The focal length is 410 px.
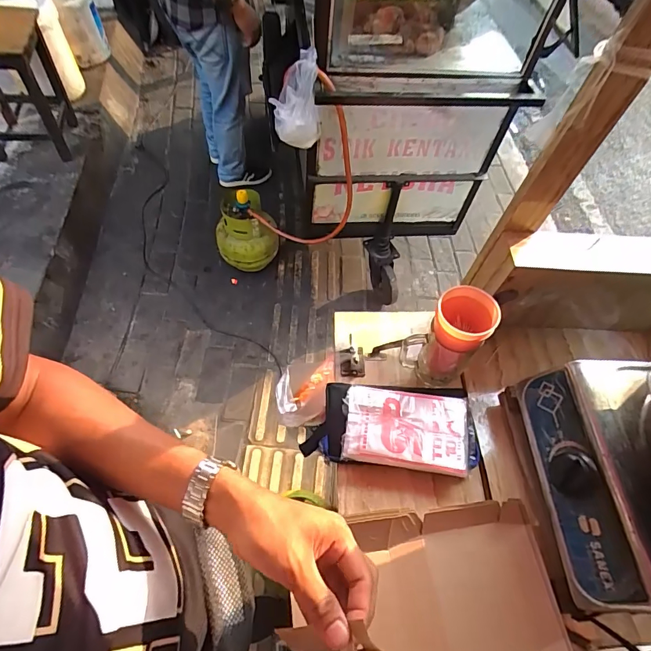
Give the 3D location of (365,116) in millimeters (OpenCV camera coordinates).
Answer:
(104, -547, 1064)

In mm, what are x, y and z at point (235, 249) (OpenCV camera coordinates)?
(-352, -295, 1583)

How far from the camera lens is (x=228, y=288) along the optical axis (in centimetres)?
169.3

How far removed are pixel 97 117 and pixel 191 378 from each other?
130.6 cm

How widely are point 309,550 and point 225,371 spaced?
1234mm

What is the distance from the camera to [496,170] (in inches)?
82.12

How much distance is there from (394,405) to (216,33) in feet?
4.54

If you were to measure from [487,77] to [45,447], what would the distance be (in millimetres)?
1204

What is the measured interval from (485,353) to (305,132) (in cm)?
75.2

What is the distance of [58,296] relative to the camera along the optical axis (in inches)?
60.57

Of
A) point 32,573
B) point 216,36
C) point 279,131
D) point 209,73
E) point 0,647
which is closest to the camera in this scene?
point 0,647

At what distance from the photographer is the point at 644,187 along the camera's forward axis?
86.87 inches

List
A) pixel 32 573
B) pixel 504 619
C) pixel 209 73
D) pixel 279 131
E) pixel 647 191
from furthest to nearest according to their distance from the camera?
pixel 647 191 > pixel 209 73 > pixel 279 131 > pixel 504 619 > pixel 32 573

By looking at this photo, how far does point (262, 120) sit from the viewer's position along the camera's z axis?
227.1 centimetres

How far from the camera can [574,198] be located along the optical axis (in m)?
2.16

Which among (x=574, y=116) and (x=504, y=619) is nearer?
(x=574, y=116)

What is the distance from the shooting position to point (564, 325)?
0.69 m

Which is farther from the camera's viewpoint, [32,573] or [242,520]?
[242,520]

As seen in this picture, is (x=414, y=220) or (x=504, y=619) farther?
(x=414, y=220)

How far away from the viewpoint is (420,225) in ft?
4.74

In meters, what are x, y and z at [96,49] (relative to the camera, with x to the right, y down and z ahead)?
(-1.119, -1.345, 1.978)

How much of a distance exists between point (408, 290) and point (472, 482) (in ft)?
3.95

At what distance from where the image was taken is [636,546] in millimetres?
423
